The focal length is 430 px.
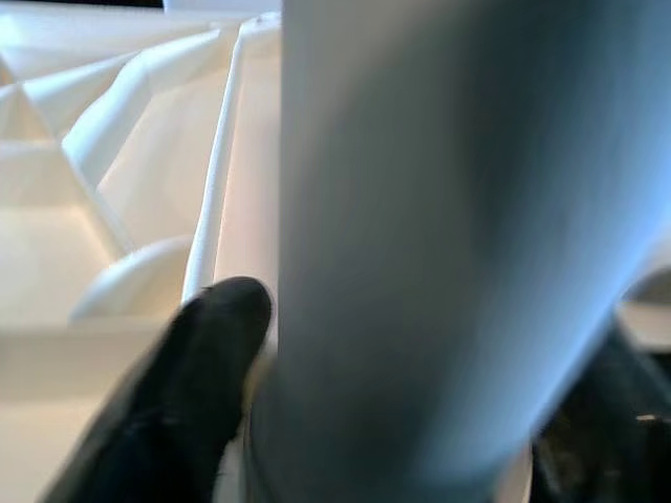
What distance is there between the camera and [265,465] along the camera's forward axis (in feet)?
0.246

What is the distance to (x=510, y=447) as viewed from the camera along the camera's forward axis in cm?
6.2

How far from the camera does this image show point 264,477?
75 millimetres

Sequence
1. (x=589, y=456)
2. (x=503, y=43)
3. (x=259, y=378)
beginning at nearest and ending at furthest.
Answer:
1. (x=503, y=43)
2. (x=589, y=456)
3. (x=259, y=378)

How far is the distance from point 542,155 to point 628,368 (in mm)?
37

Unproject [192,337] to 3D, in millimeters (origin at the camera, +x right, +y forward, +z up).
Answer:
(-23, 67, -15)

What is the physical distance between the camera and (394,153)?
1.86 inches

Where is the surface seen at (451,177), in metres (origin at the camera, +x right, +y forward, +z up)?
(0.012, 0.044, 0.007)

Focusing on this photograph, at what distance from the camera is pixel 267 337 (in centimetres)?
8.6

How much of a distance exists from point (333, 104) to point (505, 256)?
3.2cm

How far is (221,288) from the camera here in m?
0.084

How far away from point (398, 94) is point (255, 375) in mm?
61

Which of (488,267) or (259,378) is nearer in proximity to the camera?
(488,267)

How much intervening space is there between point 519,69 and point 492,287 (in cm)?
2.3

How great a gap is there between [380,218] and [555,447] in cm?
4.5

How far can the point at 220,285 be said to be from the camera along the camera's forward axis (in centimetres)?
8.5

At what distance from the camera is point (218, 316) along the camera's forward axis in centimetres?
7.4

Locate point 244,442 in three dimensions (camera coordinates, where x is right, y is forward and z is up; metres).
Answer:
(-0.018, 0.081, -0.038)

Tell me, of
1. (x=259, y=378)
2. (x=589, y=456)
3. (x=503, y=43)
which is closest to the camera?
(x=503, y=43)

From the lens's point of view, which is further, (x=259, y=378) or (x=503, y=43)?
(x=259, y=378)

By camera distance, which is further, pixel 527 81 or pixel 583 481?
pixel 583 481

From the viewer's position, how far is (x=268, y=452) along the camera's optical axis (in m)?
0.075
